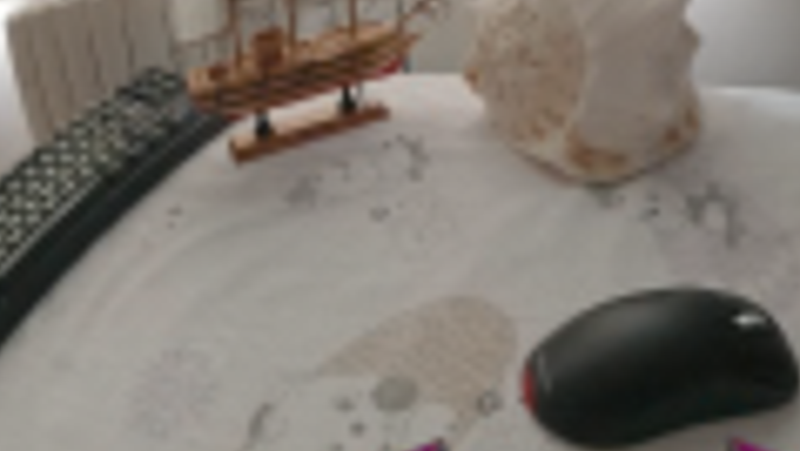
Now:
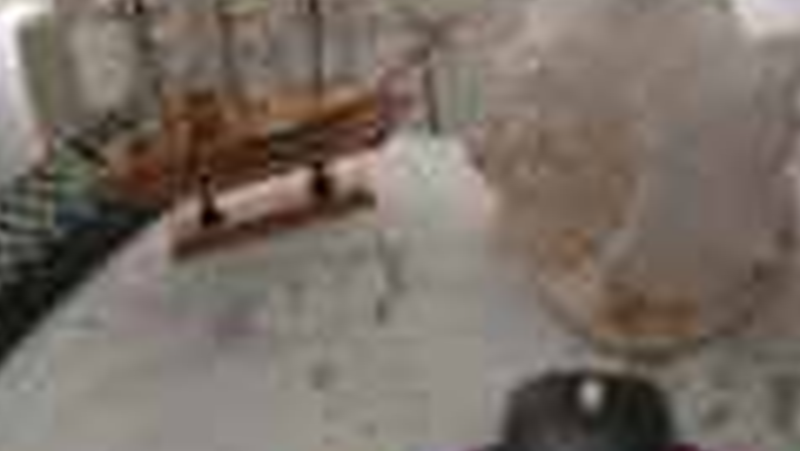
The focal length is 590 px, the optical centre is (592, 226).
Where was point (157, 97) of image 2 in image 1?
[234, 35]
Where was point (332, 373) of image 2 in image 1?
[385, 210]
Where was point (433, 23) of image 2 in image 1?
out of view
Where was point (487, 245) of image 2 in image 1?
[478, 133]
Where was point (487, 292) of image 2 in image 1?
[485, 159]
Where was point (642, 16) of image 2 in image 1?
out of view
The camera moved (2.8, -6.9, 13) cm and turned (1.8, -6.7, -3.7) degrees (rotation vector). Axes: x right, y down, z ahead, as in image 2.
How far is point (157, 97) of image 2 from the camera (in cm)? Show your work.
Same point in image 1: (234, 35)
Lens distortion: too large to triangulate
Estimated depth ≈ 23.4 cm
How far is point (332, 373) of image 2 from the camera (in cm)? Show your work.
Same point in image 1: (385, 210)
Lens distortion: too large to triangulate
Estimated depth ≈ 23.2 cm
